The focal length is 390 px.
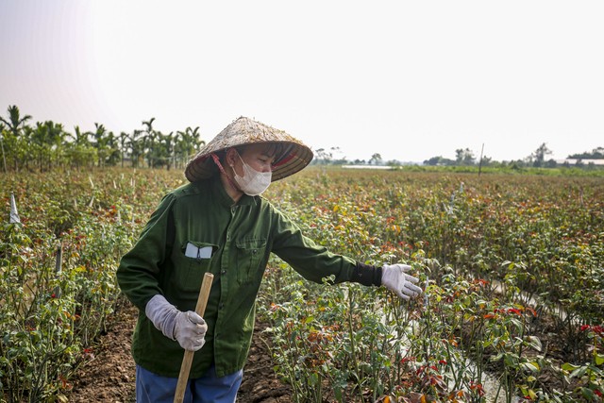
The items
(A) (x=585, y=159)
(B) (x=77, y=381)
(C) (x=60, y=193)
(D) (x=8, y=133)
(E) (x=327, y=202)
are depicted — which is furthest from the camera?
(A) (x=585, y=159)

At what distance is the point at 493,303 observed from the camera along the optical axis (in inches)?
79.3

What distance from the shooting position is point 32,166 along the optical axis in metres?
30.8

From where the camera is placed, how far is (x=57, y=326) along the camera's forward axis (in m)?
2.50

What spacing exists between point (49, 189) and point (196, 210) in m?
8.94

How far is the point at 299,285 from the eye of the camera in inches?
80.9

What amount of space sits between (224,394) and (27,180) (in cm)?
1195

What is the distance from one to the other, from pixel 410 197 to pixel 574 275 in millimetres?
5169

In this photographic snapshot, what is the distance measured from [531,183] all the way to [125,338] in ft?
67.1

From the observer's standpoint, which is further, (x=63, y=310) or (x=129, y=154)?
(x=129, y=154)

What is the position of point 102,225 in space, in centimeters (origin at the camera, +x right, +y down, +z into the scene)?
(-192, 23, 375)

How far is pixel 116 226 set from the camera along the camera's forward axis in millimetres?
3543

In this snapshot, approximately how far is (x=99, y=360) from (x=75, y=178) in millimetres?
11360

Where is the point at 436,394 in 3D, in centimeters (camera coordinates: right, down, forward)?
(53, 77, 155)

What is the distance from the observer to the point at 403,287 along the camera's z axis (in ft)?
6.69

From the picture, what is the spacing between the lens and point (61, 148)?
2941 cm

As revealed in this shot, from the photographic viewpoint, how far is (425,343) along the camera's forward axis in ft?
6.97

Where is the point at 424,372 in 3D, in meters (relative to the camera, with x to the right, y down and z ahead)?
(0.55, 0.78, 1.77)

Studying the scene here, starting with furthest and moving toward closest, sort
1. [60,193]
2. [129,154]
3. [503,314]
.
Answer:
[129,154] → [60,193] → [503,314]

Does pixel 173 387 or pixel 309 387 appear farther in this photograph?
pixel 309 387

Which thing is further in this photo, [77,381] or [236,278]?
[77,381]

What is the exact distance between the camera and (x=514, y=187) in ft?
51.6

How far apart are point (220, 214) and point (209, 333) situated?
0.52 metres
